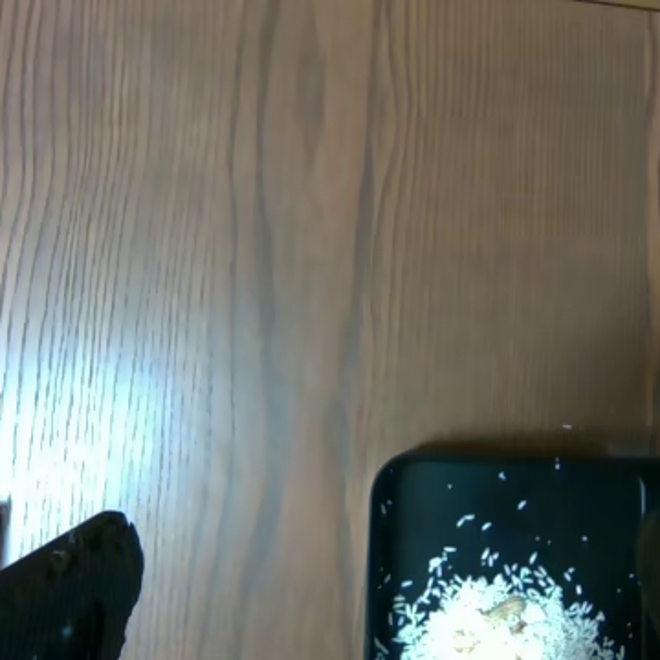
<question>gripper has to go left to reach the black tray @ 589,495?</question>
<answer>no</answer>
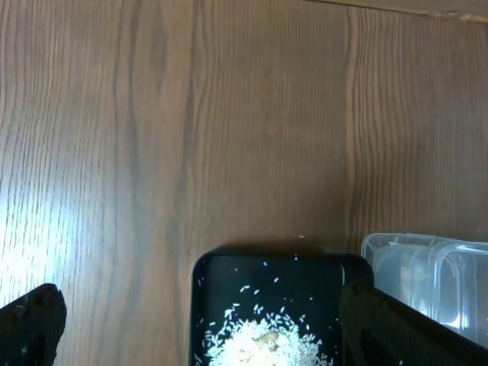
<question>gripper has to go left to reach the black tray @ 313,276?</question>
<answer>no</answer>
